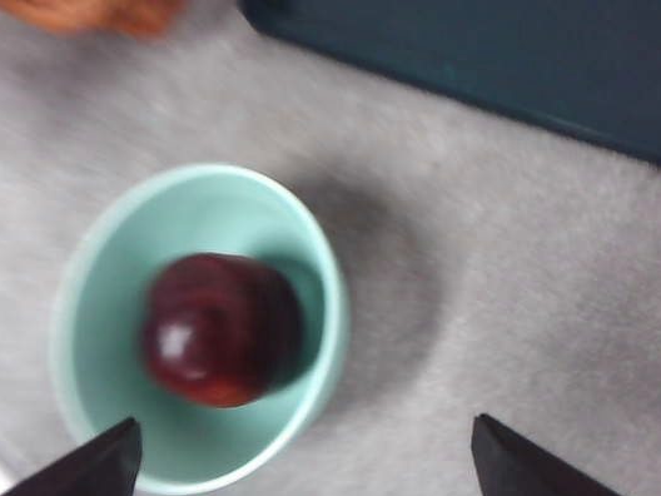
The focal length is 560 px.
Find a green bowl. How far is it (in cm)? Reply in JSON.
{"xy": [189, 209], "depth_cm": 24.3}
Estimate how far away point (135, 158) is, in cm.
30.8
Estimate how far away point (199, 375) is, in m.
0.206
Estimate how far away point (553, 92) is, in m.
0.219
